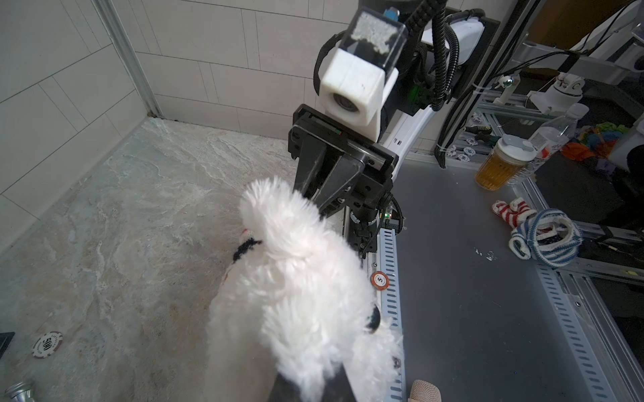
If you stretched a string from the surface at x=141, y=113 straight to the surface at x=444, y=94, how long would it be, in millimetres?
933
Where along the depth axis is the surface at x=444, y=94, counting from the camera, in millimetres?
256
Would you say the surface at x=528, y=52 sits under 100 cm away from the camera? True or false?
True
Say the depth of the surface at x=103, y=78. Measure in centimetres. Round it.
65
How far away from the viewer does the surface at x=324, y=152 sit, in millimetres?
193
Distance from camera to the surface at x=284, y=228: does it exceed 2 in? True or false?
True
